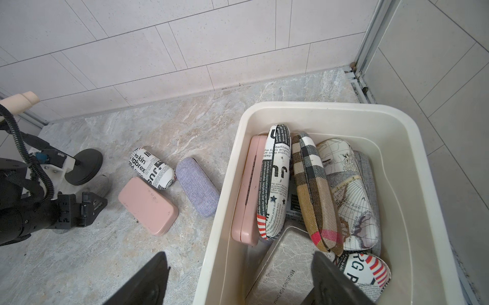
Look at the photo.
How much lateral travel brings the tool tip in line with the plaid case @ <318, 208>?
Around 9.3 cm to the right.

In gripper-forward terms, how far away is the pink case @ <151, 209> from the tips?
Close to 24.9 cm.

Work out how far the plaid case @ <318, 208> is from the camera's viewpoint.
About 19.8 cm.

